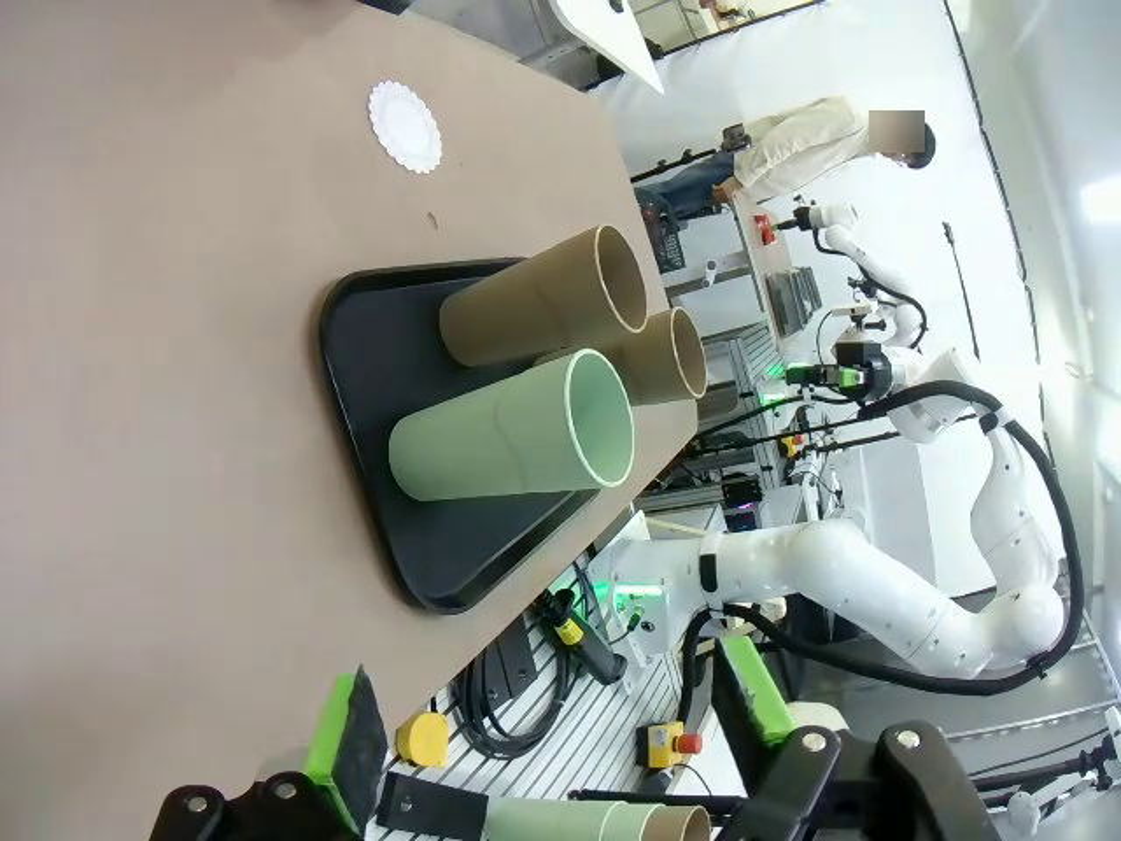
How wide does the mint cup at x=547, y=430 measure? 0.070 metres
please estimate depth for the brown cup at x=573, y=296 0.445 metres
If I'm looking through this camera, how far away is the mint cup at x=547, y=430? 0.361 metres
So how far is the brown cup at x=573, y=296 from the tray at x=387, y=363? 0.146 metres
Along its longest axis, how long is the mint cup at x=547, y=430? 0.169 metres
